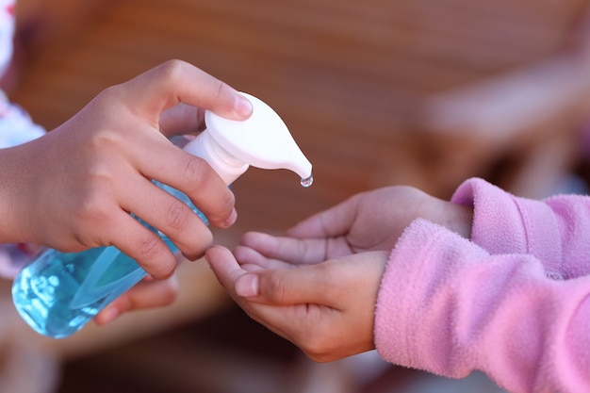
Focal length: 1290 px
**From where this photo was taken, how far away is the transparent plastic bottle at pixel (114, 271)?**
60.7 cm

